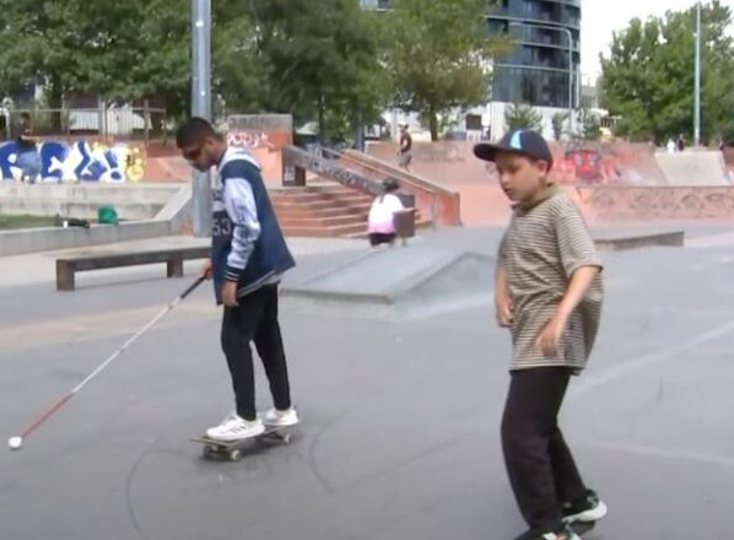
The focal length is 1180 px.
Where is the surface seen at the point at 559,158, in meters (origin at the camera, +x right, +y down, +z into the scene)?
(5.24, -3.03, 32.28)

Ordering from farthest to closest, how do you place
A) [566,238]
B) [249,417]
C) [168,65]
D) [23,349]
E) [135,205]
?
1. [168,65]
2. [135,205]
3. [23,349]
4. [249,417]
5. [566,238]

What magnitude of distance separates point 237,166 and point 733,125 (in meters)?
62.0

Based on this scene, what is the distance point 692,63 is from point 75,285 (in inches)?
1965

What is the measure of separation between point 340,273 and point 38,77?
2238cm

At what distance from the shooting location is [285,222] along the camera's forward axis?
77.5 feet

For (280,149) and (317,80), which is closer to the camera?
(280,149)

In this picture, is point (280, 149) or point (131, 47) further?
point (131, 47)

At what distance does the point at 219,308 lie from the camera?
12.0 metres

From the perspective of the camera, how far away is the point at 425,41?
51.0 metres

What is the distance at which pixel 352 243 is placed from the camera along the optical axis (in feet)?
70.8

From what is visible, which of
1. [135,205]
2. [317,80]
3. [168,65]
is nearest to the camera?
[135,205]

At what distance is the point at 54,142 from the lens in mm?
28274

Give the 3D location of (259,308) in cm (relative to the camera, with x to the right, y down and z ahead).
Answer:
(-55, 20, 601)

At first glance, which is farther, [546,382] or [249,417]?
[249,417]

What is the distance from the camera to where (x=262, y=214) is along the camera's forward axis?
19.4 feet

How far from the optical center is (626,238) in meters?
19.4

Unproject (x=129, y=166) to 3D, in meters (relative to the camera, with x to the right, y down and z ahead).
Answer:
(-5.59, -2.44, 27.67)

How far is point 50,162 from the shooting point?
2843 cm

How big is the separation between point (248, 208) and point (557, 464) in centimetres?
206

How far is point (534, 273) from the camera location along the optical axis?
4313 millimetres

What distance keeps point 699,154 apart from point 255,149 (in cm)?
1542

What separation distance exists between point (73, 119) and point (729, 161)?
30666mm
